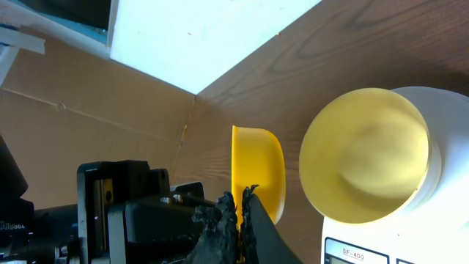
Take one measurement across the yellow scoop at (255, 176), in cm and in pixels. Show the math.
Real span ≈ 2.6 cm
Edges: (231, 176), (284, 176)
Apparent span = 284 − 231 = 53 px
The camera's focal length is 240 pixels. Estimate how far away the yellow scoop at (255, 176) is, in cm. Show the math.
Distance = focal length × real span ÷ apparent span = 240 × 2.6 ÷ 53 = 11.8 cm
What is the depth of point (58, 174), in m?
0.73
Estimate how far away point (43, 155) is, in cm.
72.3
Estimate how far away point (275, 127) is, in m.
0.45
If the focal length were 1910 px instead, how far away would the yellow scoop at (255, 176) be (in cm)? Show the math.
Distance = focal length × real span ÷ apparent span = 1910 × 2.6 ÷ 53 = 93.7 cm
